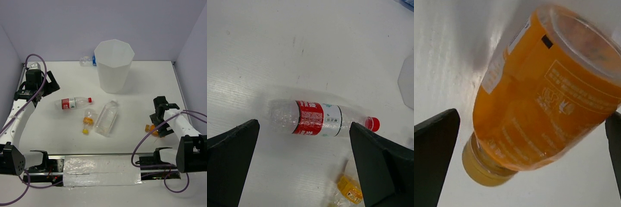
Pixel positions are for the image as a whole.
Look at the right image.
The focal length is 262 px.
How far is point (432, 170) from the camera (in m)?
0.116
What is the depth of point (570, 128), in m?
0.116
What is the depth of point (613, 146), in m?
0.135
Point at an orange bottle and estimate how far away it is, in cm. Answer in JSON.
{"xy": [552, 99], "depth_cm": 11.2}
